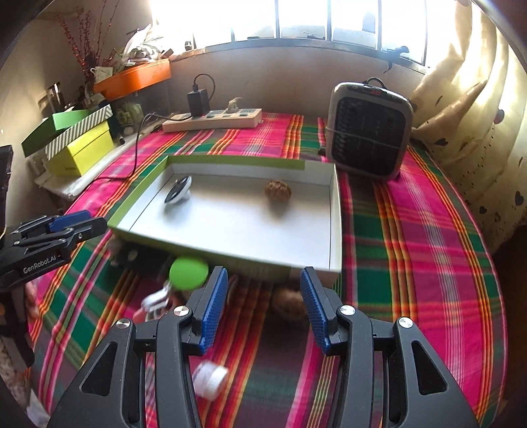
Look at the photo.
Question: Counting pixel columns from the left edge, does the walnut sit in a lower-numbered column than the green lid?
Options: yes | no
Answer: no

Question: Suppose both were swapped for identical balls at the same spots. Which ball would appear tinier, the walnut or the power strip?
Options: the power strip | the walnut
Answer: the power strip

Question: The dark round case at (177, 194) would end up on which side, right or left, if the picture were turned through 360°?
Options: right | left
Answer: left

